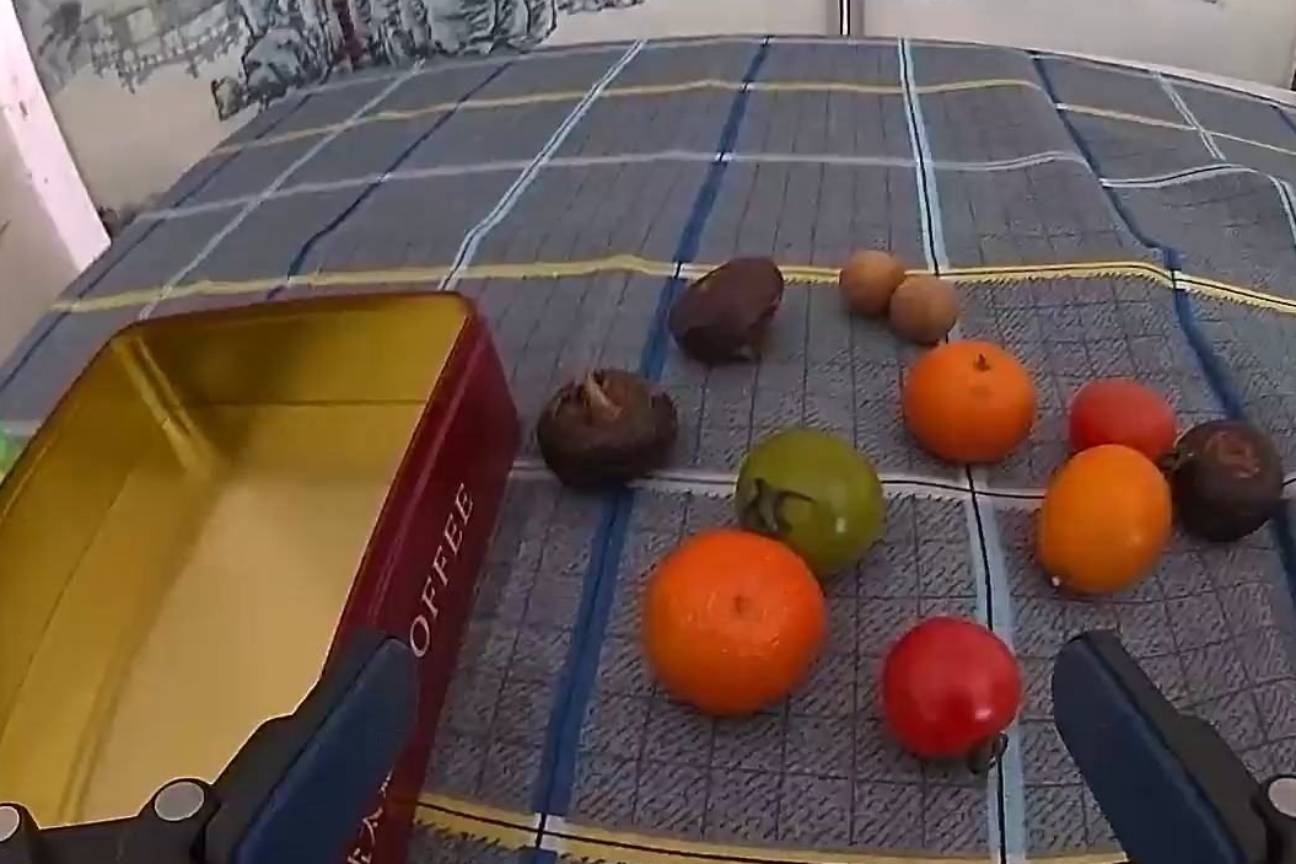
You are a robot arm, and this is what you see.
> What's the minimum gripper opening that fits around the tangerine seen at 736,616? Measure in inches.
It's about 1.6 inches across.
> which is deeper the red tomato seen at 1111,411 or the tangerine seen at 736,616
It's the red tomato.
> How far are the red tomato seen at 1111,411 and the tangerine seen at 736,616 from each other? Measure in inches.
The distance is about 4.9 inches.
